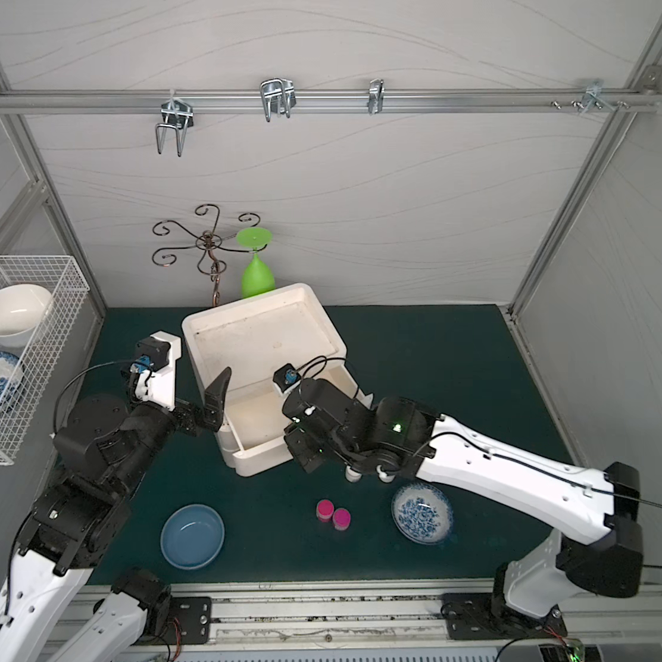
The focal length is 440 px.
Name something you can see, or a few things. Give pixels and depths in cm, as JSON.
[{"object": "plain blue bowl", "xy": [192, 536], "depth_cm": 82.1}, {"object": "aluminium top rail", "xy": [308, 100], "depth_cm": 81.3}, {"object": "aluminium base rail", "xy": [237, 617], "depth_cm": 75.9}, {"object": "white bowl in basket", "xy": [11, 315], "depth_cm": 74.7}]
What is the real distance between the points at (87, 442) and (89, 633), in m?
0.325
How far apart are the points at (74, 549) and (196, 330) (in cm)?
48.8
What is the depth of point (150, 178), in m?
0.971
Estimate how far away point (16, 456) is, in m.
0.604
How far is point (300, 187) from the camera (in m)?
0.996
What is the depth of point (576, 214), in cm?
102.0
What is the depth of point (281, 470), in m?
0.778
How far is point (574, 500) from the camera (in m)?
0.426
